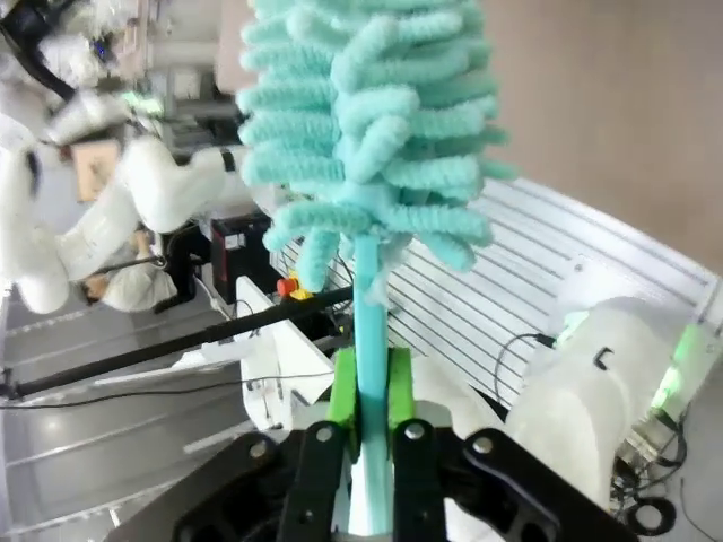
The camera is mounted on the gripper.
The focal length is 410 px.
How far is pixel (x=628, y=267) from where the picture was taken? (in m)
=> 0.43
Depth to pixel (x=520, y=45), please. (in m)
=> 0.34
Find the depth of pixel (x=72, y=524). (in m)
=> 1.84
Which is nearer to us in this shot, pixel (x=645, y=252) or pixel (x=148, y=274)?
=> pixel (x=645, y=252)
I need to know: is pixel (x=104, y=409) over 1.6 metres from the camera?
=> Yes.
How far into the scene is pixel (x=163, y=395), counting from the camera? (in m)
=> 3.02
